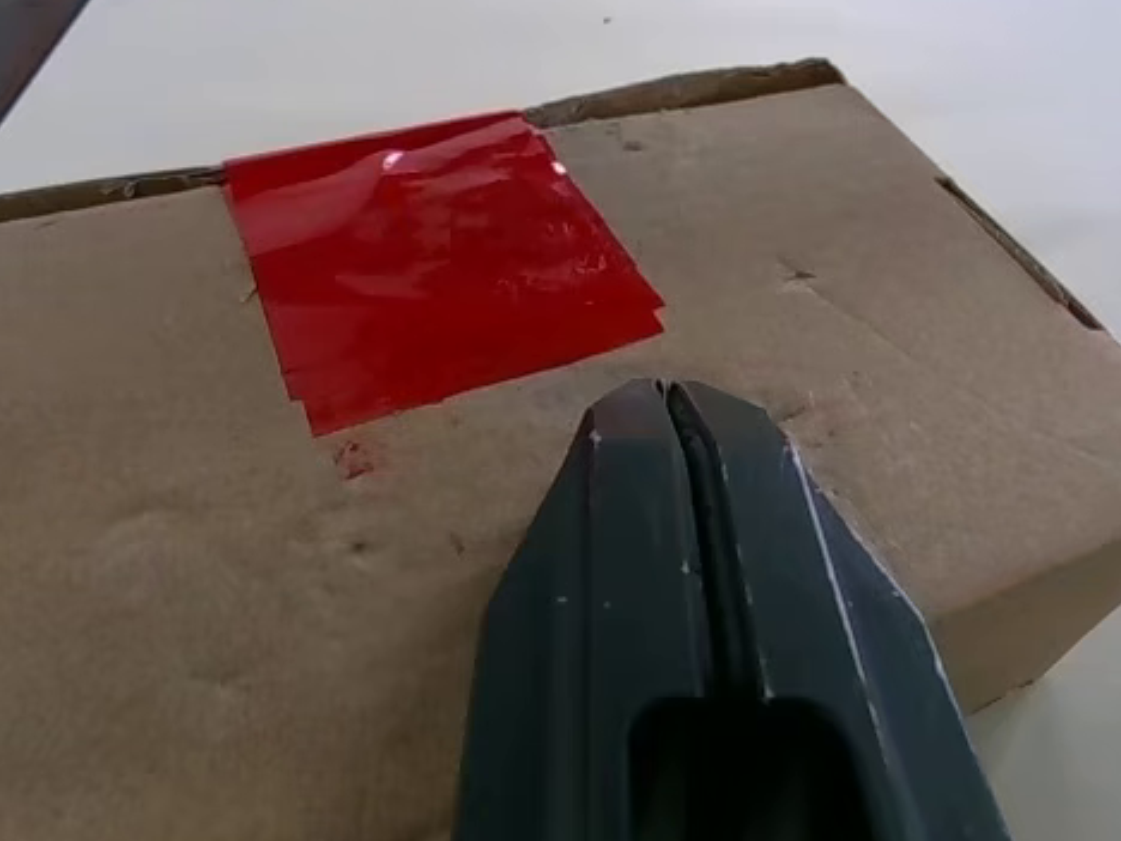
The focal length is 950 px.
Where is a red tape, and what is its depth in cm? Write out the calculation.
Position in the image: (437, 262)
Edges: (263, 302), (592, 206)
Span in pixels = sqrt((592 - 263)^2 + (302 - 206)^2) = 343 px
Real span ≈ 4.6 cm
Distance from the camera = focal length * real span / span in pixels = 950 * 4.6 / 343 = 12.7 cm
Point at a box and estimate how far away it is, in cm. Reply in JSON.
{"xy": [180, 621], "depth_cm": 8.7}
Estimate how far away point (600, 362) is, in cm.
11.4
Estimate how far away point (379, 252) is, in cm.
12.4
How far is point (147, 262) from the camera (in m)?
0.120
